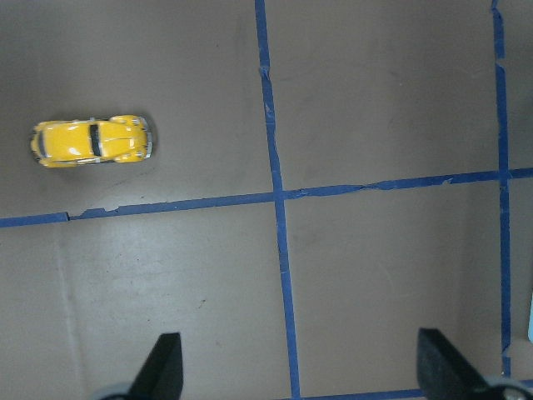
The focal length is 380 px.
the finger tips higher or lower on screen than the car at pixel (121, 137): Lower.
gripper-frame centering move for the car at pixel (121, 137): Left by 16.0 centimetres, up by 9.9 centimetres.
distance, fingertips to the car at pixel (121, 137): 30.2 centimetres.
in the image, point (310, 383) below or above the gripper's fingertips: Below.
